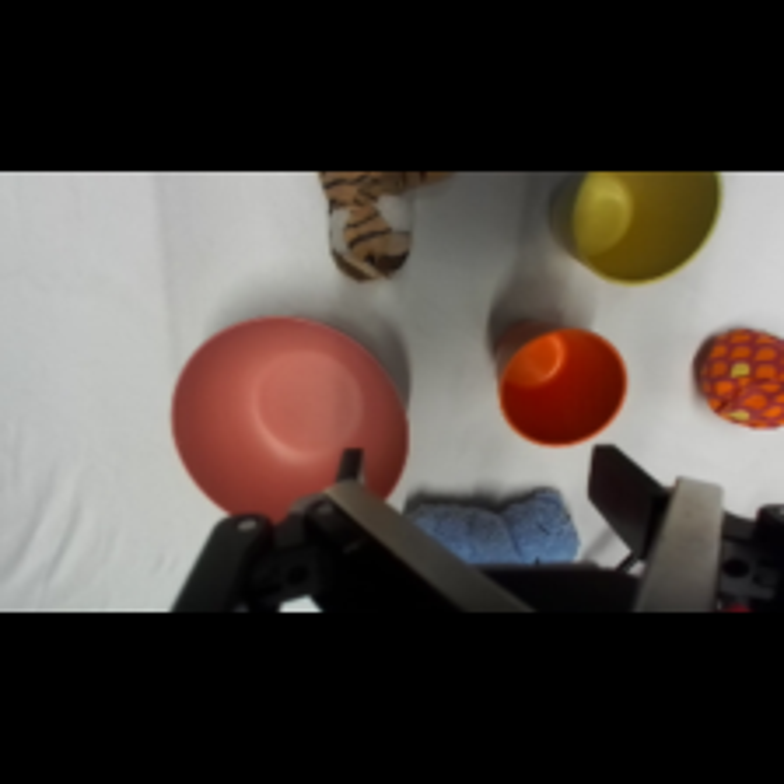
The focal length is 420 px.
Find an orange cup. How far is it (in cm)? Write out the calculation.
Pixel: (558, 386)
Edges: (502, 385), (624, 385)
Size in pixels = 624 - 502 = 122 px
Actual size ≈ 9.0 cm
Distance = focal length * actual size / size in pixels = 420 * 9.0 / 122 = 31.0 cm
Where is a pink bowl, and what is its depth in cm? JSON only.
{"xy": [267, 411], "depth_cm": 35.6}
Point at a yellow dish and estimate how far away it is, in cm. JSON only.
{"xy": [624, 225], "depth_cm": 29.5}
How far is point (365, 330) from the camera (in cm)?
33.4
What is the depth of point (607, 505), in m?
0.14
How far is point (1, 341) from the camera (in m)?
0.35
